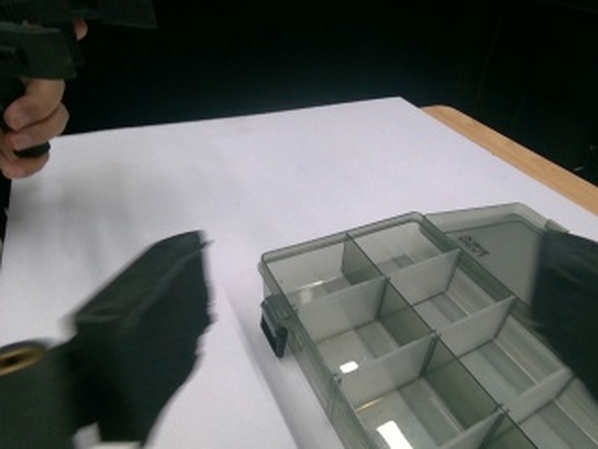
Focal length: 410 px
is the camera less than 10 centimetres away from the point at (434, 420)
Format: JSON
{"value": false}
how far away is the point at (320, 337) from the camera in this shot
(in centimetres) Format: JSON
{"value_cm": 25.4}
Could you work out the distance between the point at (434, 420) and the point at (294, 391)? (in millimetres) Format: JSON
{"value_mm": 79}
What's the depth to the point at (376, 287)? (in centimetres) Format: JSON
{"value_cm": 25.0}
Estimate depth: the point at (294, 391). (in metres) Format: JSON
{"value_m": 0.232}
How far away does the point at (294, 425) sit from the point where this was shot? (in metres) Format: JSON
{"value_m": 0.216}
